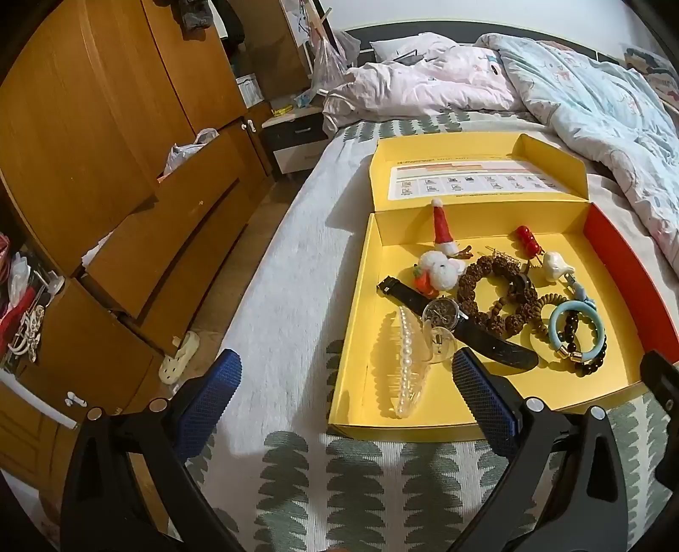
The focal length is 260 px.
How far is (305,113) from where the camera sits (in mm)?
1234

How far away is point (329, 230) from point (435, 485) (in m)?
0.351

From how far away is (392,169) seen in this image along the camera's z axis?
451 mm

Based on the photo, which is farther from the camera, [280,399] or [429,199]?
[429,199]

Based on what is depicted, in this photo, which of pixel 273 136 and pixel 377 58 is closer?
pixel 377 58

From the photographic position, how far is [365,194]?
431 mm

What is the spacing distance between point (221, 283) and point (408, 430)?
1.106m

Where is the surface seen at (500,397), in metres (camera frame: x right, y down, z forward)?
(0.053, 0.040, 0.068)

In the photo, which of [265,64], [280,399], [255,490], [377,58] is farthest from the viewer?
[265,64]

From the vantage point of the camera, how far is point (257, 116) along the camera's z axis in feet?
4.517

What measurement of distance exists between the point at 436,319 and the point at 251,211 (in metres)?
1.195

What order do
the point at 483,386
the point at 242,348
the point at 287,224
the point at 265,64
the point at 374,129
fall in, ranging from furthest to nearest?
the point at 265,64
the point at 374,129
the point at 287,224
the point at 242,348
the point at 483,386

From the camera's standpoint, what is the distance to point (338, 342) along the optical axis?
10.09 inches

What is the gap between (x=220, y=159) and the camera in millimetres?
917

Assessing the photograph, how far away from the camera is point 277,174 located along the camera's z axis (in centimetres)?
161.6

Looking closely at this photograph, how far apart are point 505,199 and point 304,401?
32.6 cm

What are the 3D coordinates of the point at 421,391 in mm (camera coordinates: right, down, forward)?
(68, 96, 199)

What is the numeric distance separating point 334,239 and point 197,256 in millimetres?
736

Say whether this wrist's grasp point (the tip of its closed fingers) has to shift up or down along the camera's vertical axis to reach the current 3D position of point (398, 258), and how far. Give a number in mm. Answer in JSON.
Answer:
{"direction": "up", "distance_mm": 58}

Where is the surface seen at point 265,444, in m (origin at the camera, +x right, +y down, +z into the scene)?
(-0.070, 0.156, 0.201)

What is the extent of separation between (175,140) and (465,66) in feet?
3.953

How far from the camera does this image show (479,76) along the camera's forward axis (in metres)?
0.649

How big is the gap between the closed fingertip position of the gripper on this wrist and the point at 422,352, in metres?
0.100

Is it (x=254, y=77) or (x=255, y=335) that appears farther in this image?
(x=254, y=77)

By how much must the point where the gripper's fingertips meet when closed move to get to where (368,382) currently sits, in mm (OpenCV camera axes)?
(25, 61, 94)

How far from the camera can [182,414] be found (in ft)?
0.202

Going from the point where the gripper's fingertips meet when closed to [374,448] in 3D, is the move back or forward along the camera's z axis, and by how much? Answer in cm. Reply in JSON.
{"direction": "forward", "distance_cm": 5.2}
